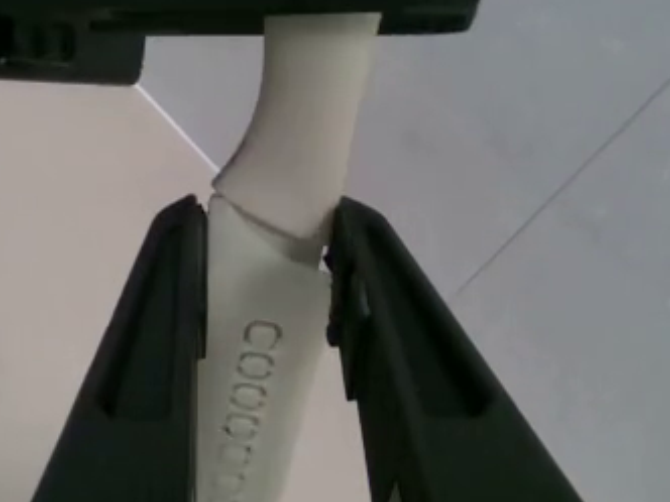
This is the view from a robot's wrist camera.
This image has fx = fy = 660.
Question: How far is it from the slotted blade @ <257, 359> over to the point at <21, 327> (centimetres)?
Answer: roughly 39.7 cm

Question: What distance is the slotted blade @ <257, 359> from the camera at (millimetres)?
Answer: roughly 121 mm

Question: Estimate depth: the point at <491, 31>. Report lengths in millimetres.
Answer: roughly 484 mm

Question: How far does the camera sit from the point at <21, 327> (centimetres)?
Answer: roughly 45.3 cm

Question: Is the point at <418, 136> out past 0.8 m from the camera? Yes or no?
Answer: no

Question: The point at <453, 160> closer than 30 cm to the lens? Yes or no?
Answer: no

